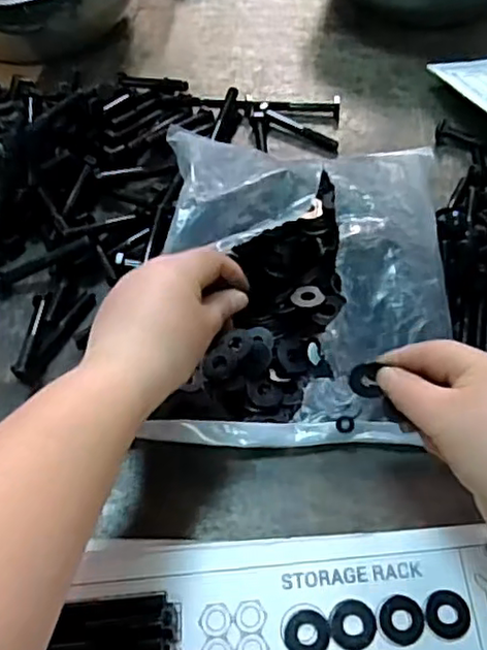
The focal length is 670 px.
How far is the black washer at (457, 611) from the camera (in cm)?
35.8
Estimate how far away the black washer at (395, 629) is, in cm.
35.6
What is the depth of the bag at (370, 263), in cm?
46.8
